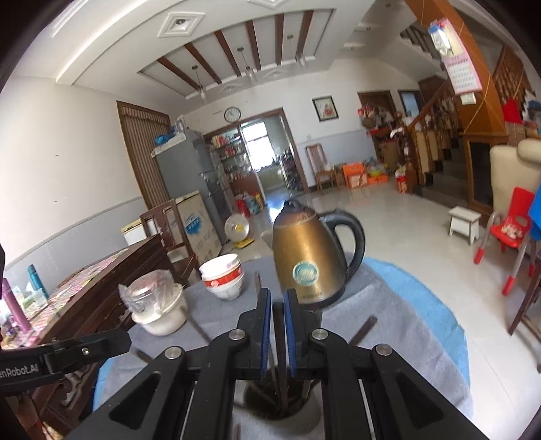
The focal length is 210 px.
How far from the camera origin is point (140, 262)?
73.6cm

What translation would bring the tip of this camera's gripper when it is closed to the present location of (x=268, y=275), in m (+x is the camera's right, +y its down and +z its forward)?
(-0.018, 0.075, 0.509)

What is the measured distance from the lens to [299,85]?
11.832 ft

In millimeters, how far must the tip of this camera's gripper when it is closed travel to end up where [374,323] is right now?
308

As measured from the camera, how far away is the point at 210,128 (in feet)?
13.073

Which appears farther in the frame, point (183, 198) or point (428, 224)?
point (183, 198)

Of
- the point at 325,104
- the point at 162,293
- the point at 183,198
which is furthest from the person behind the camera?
the point at 325,104

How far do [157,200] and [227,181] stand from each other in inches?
66.46

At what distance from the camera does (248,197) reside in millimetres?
4188

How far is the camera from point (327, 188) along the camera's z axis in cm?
434.5

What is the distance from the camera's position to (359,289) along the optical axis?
17.34 inches

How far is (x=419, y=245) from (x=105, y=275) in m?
2.003

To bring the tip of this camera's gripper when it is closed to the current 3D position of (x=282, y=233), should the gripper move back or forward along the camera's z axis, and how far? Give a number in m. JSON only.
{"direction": "forward", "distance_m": 0.282}

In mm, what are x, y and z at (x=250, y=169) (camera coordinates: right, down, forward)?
(-530, -1536, 4415)

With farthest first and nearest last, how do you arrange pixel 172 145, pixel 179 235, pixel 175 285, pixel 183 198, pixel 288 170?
pixel 288 170
pixel 172 145
pixel 183 198
pixel 179 235
pixel 175 285

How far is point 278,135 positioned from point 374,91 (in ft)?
8.618

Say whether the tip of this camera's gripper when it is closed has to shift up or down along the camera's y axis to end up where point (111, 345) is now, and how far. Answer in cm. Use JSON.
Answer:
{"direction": "down", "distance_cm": 3.5}

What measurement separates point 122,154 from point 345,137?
4.213 meters

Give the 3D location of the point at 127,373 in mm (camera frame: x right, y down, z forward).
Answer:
(-377, 347, 351)

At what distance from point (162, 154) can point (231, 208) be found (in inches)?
62.49

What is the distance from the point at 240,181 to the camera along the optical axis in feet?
14.475

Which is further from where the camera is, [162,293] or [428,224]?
[428,224]

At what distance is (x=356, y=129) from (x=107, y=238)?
15.988 feet

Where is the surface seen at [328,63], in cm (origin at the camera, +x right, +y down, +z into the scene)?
(113.8, -367.8, 310.9)

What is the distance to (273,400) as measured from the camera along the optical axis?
0.191m

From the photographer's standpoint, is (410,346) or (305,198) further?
(305,198)

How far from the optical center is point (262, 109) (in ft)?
12.619
